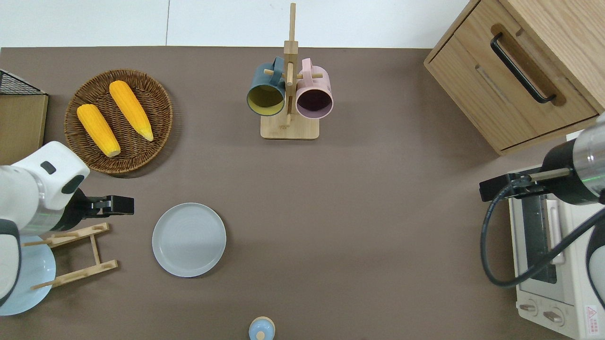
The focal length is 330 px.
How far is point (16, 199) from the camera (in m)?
0.376
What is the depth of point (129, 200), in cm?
56.7
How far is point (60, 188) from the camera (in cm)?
42.4
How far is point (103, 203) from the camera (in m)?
0.520
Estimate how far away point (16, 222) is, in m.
0.384
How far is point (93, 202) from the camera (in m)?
0.522
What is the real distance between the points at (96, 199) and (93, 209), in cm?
1.6
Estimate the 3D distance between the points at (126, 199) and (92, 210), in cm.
5.3
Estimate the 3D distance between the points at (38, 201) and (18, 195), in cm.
2.6
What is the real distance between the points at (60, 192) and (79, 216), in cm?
7.6
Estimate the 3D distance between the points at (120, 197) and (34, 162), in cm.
13.4
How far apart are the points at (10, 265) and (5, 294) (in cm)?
3.1
